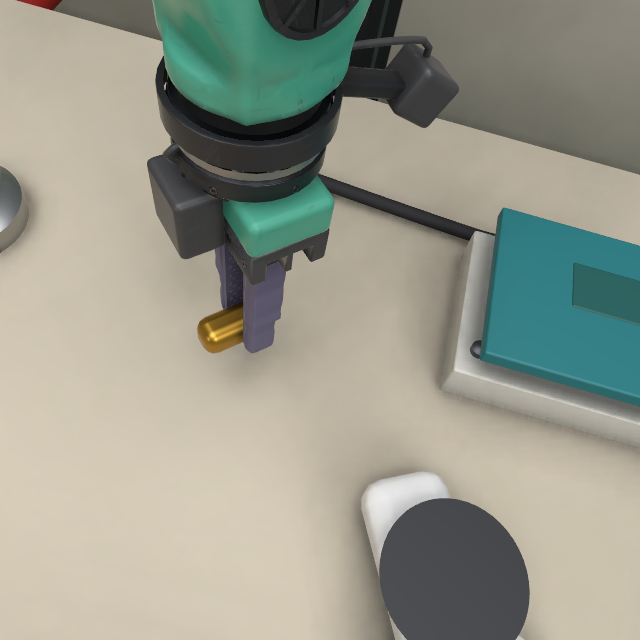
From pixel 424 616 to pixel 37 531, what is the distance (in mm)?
228

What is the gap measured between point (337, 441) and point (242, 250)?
0.192m

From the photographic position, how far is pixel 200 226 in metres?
0.244

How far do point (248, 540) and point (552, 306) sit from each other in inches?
9.87

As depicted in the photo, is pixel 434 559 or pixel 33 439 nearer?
pixel 434 559

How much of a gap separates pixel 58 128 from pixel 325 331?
0.302 meters

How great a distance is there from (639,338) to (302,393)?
0.757 ft

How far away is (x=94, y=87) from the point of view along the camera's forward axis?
539 mm

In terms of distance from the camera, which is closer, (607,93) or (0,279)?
(0,279)

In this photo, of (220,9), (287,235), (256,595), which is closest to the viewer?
(220,9)

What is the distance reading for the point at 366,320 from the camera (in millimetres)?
447

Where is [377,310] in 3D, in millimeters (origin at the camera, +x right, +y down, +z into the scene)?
(45, -7, 452)

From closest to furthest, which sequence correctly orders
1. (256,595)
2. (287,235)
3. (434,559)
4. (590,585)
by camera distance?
(287,235), (434,559), (256,595), (590,585)

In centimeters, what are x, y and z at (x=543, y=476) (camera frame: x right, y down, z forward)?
(15.5, 10.8, 40.0)

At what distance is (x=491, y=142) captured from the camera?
56.8 cm

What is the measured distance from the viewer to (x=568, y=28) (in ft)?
4.595

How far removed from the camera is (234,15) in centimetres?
15.4

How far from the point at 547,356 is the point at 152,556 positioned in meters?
0.274

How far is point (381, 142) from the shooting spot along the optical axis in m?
0.549

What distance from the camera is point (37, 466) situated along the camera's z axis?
0.362 metres

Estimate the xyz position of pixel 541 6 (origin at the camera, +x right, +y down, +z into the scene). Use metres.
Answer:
(0.527, -0.746, 1.375)

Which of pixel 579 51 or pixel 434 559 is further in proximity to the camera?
pixel 579 51

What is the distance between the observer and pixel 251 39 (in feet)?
0.531
